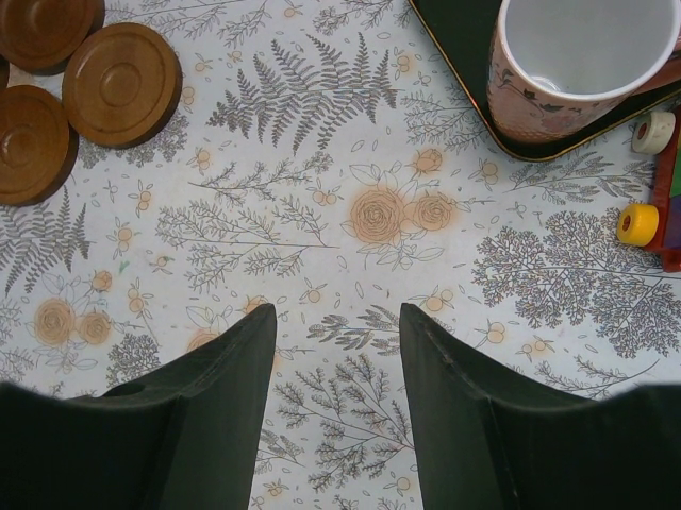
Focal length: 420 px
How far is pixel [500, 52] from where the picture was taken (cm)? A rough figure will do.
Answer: 21 cm
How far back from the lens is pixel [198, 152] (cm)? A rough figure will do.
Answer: 35 cm
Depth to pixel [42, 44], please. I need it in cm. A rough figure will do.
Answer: 37 cm
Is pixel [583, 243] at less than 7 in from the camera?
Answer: No
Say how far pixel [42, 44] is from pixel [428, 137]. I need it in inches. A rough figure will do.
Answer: 14 in
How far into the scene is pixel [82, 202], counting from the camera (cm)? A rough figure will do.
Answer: 36 cm
